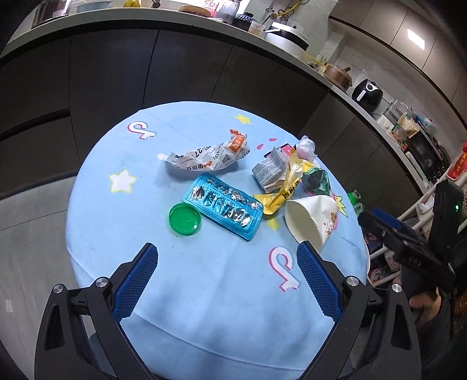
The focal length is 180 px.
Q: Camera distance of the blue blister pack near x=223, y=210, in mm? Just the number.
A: 219
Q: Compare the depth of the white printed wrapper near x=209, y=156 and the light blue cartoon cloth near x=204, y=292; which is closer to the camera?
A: light blue cartoon cloth
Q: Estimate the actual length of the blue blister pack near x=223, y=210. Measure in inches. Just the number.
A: 3.9
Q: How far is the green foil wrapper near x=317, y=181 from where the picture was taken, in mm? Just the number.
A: 284
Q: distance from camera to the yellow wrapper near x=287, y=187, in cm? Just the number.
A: 24.2
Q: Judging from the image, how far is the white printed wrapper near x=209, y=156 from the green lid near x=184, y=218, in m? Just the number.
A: 0.099
